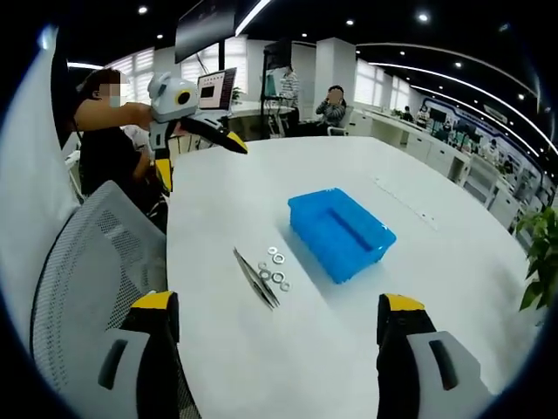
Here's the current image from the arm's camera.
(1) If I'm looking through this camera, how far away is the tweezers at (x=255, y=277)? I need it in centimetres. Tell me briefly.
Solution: Looking through the camera, the tweezers at (x=255, y=277) is about 25.7cm away.
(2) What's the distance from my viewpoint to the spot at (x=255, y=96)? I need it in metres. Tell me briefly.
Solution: In this image, the depth of the spot at (x=255, y=96) is roughly 3.696m.
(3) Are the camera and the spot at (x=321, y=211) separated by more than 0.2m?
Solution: Yes
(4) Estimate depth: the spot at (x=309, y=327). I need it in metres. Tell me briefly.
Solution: From the viewpoint of this photo, the spot at (x=309, y=327) is 0.197m away.
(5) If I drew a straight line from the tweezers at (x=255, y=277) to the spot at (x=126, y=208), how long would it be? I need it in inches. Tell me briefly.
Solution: Taking depth into account, the tweezers at (x=255, y=277) and the spot at (x=126, y=208) are 9.8in apart.
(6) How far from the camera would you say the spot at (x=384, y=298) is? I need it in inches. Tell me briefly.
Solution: The camera sees the spot at (x=384, y=298) at a depth of 3.6in.
